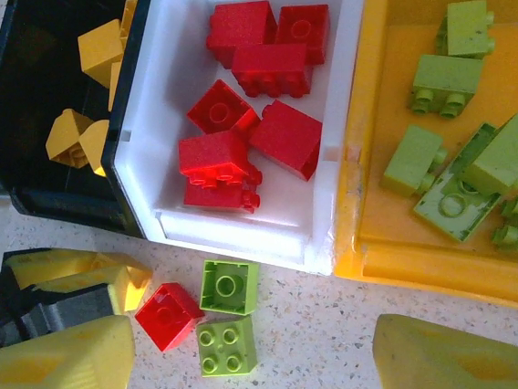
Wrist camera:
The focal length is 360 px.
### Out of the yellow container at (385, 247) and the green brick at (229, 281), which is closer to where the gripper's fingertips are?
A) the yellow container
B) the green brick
A

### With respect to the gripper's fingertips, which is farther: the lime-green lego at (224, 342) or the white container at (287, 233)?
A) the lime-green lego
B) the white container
A

